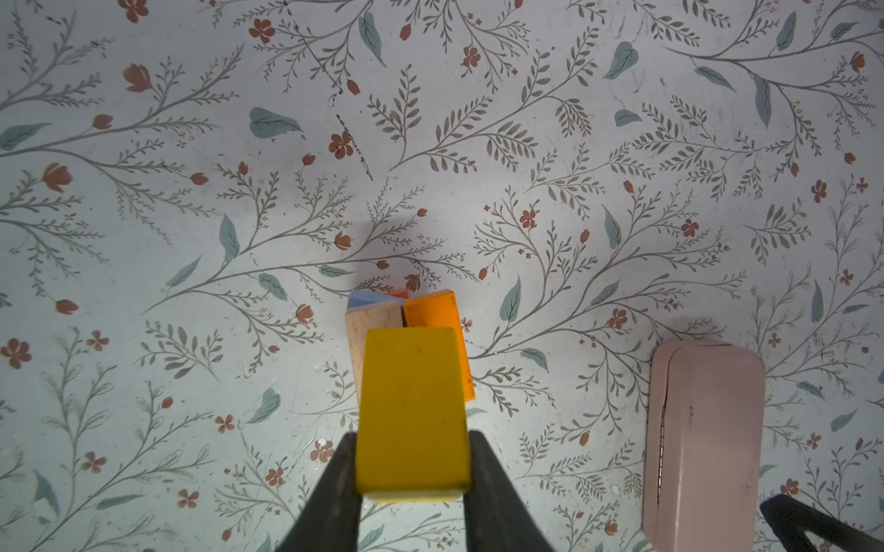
I need the width of the yellow block seen at <412, 441>. (Unit: centimetres)
2.9 cm
So how far away from us is the yellow block seen at <412, 441> in this picture? (Unit: centimetres)
8.1 cm
